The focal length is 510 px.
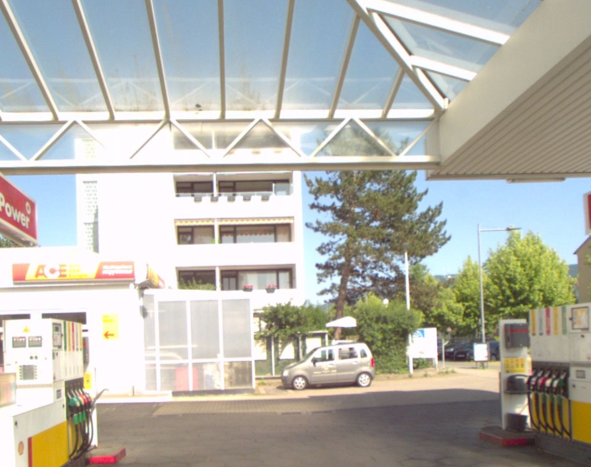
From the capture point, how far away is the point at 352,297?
3510 centimetres

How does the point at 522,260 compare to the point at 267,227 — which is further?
the point at 522,260

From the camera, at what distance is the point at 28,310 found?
601 inches

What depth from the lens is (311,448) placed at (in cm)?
792

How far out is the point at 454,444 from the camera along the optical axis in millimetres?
8062

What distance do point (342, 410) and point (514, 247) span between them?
25.1 metres

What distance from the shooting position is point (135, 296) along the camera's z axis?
51.5 ft

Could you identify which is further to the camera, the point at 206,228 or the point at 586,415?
the point at 206,228

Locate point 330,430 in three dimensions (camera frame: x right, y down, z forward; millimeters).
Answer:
(726, 3964, 9816)

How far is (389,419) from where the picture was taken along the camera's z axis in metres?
11.0

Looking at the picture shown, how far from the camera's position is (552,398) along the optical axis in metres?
6.43

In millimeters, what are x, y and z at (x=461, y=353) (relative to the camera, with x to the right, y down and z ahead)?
(11905, 8695, 36566)

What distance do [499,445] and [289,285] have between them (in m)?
23.6

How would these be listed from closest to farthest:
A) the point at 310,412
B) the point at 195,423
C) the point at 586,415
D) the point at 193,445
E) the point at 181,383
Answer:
the point at 586,415
the point at 193,445
the point at 195,423
the point at 310,412
the point at 181,383

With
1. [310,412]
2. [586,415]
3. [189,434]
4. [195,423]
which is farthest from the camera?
[310,412]

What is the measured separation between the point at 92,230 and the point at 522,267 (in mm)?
27002

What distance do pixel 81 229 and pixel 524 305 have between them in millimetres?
27609

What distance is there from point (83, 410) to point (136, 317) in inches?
393

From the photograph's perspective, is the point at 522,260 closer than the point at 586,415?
No

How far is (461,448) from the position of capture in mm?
7785

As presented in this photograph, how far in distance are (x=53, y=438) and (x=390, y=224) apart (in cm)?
2581

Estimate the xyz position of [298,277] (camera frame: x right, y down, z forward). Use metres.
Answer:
(0.07, 2.52, 28.86)

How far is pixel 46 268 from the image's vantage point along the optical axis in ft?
50.3
